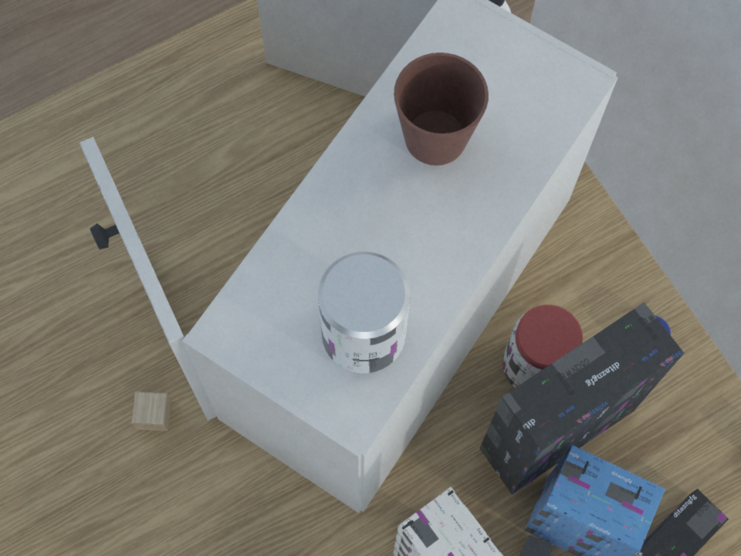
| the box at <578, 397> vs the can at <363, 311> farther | The box. |
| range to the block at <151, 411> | 1.32 m. |
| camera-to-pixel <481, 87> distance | 1.08 m. |
